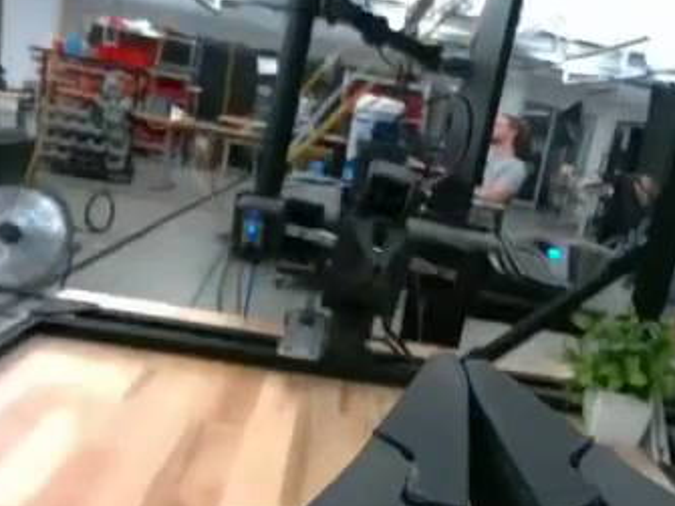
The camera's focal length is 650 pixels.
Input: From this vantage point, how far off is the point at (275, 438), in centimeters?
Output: approximately 71 cm
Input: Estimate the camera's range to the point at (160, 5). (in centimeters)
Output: approximately 565 cm
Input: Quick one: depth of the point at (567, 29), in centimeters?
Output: approximately 509 cm
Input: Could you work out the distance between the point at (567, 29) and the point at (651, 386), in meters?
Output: approximately 4.98 m
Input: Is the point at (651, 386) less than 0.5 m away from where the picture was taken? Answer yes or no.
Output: no
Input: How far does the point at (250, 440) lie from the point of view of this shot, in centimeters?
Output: approximately 70 cm
